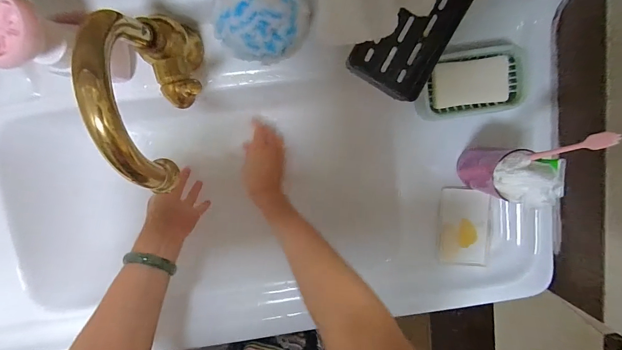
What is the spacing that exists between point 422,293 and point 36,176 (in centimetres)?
60.6

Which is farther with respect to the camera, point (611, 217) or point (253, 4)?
point (611, 217)

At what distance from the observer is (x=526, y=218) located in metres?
0.482

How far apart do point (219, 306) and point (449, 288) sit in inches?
14.09

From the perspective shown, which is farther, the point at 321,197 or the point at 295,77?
the point at 321,197

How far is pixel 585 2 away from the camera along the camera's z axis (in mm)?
396

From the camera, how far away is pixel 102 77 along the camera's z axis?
0.756 feet

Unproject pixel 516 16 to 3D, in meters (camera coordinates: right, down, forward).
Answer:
(0.272, -0.209, 0.422)

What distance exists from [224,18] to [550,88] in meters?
0.443

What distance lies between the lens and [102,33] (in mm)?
238

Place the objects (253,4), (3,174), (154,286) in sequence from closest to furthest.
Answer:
(253,4) < (154,286) < (3,174)

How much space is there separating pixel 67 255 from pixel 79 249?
18 millimetres

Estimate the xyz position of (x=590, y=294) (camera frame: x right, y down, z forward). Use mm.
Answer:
(390, 167, 444)

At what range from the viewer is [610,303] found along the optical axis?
1.362ft

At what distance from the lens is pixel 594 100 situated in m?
0.392

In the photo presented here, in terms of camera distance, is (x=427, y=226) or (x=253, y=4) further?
(x=427, y=226)

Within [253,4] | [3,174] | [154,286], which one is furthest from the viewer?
[3,174]

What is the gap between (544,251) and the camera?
482mm

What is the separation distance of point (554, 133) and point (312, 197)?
37.4cm

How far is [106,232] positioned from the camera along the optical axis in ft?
1.794

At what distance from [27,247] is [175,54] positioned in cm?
37.3

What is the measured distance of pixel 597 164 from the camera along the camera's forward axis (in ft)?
1.341

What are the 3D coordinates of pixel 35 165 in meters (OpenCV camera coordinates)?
(-0.410, -0.014, 0.472)
